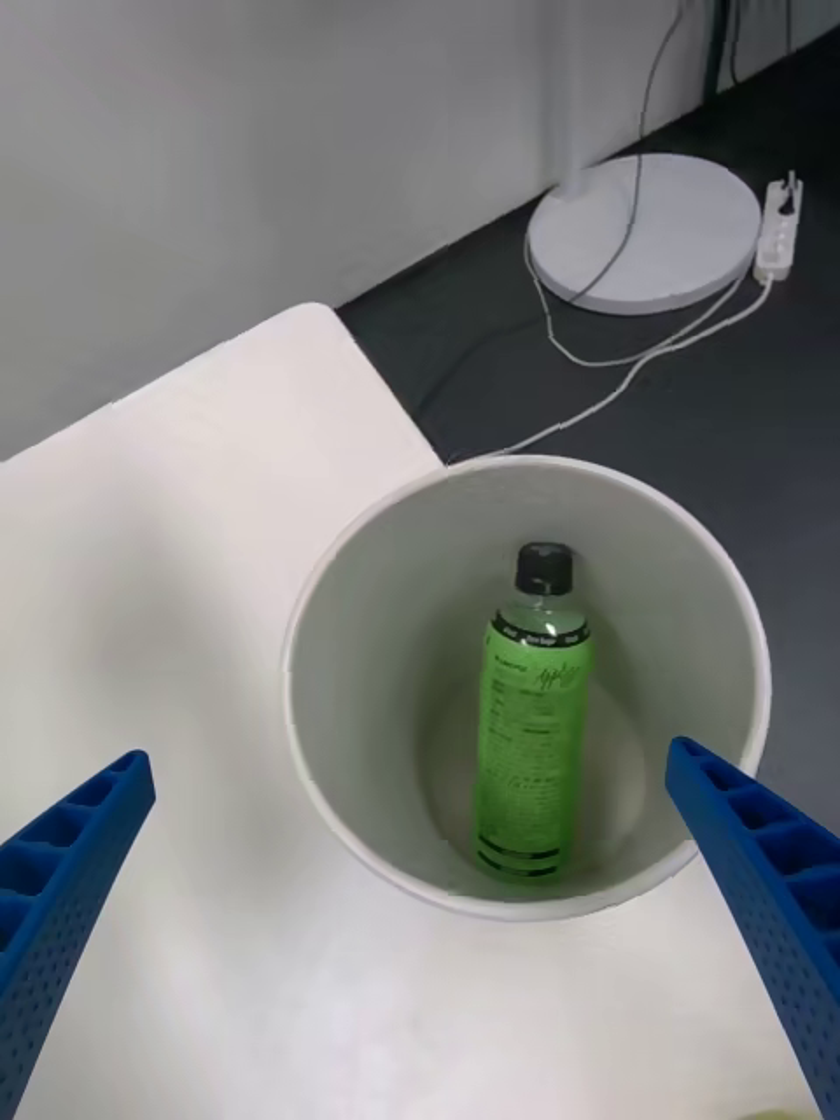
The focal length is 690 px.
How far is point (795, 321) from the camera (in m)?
1.548
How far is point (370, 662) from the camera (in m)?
0.399
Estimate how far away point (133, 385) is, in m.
1.717
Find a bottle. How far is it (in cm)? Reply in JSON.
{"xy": [532, 713], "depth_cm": 37.4}
